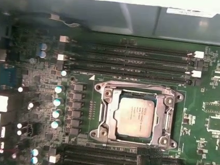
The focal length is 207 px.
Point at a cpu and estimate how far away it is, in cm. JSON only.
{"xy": [134, 116], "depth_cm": 23.6}
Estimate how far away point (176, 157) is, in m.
0.244
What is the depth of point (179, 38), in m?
0.219
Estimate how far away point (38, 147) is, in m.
0.249
